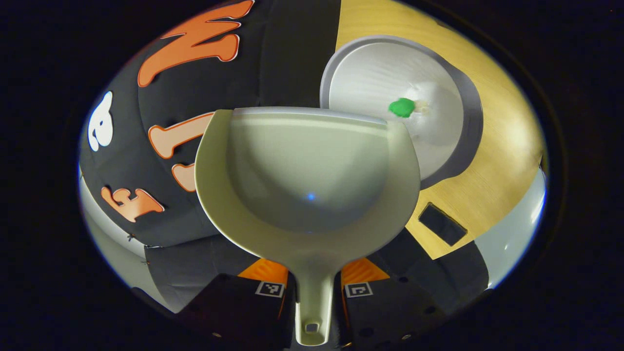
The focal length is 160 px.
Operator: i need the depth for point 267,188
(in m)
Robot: 0.155
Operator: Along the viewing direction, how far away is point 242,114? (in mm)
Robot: 148
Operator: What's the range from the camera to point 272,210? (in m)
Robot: 0.150
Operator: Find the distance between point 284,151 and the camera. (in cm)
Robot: 15.3
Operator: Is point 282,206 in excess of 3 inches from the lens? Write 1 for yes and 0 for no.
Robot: 1
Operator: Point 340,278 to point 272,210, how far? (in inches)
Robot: 3.9
